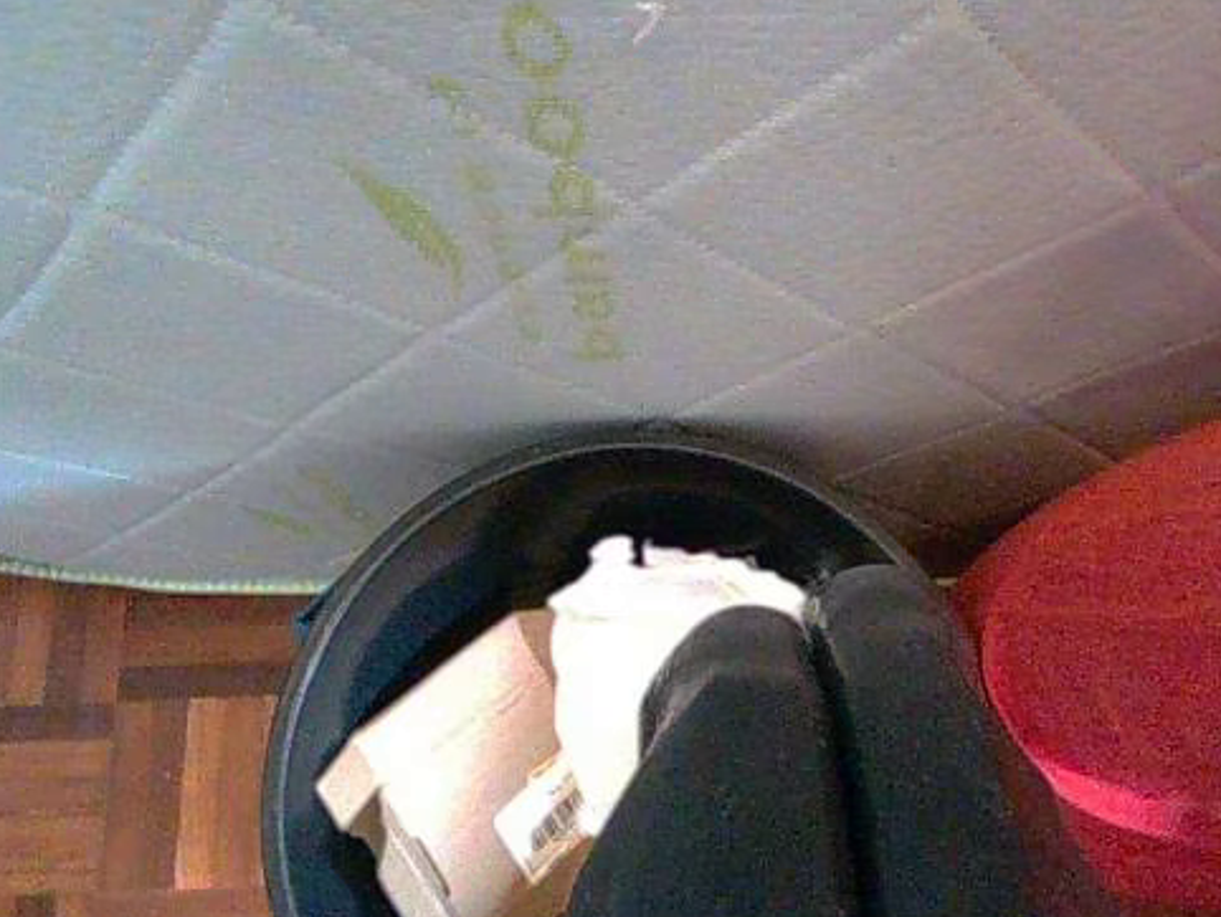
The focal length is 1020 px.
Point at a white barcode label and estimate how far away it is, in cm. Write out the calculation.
Position in the image: (538, 824)
Endpoints: (509, 850), (576, 788)
Apparent span = sqrt((576 - 509)**2 + (850 - 788)**2) = 91 px
Real span ~ 4.6 cm
Distance = focal length * real span / apparent span = 1020 * 4.6 / 91 = 51.6 cm
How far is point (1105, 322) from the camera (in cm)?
35.9
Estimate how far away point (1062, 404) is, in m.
0.43
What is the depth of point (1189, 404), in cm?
43.1
